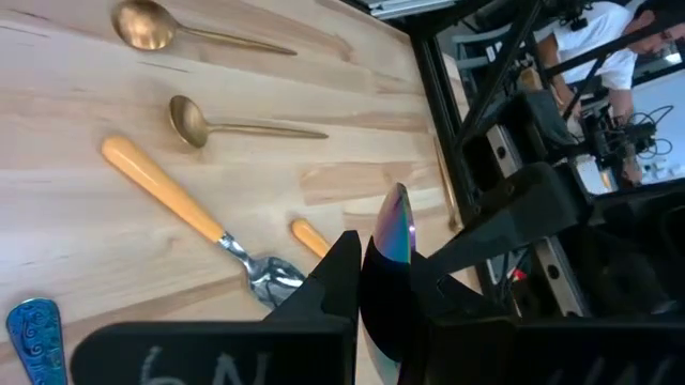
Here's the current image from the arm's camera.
distance from camera to the surface at (188, 278):
23.7 cm
the surface at (241, 233) z distance from camera:
27.5 cm
farther from camera (the surface at (299, 214) vs the surface at (37, 95)):
the surface at (299, 214)
the surface at (526, 21) distance from lens:
48.8 cm
camera-to-surface at (398, 82) distance:
53.6 cm
camera depth of the surface at (552, 204):
13.9 cm
dist the surface at (552, 204) to the surface at (188, 278):
22.0 cm
the surface at (37, 95) → the surface at (299, 214) length:
20.1 cm
